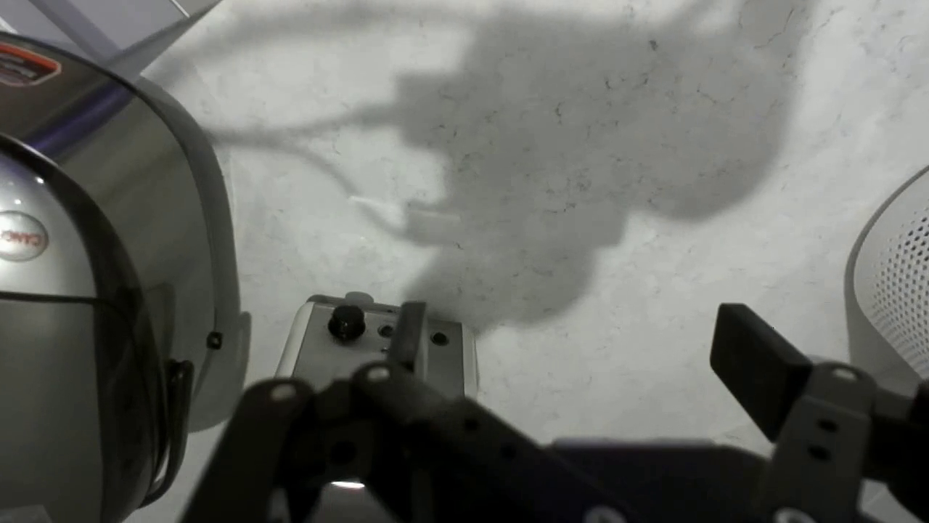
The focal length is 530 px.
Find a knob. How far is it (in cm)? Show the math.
Pixel: (346, 322)
Opposite edges: (328, 323), (364, 323)
Span in pixels = 364 − 328 = 36 px
Physical span ≈ 2.8 cm
Depth = focal length × physical span / span in pixels = 530 × 2.8 / 36 = 41.2 cm
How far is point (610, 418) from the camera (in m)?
0.596
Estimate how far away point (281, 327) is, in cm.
50.0
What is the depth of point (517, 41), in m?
0.357
